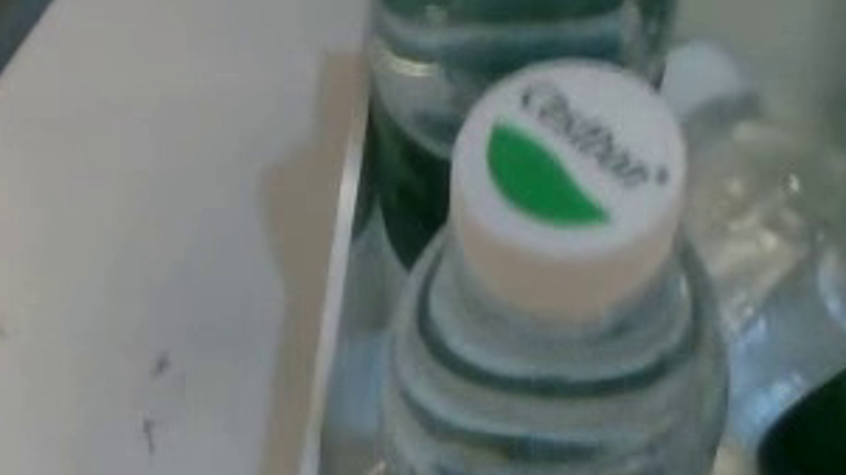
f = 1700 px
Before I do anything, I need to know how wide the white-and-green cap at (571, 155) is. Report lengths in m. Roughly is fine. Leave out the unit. 0.03
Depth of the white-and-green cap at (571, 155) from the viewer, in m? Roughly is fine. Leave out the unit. 0.23
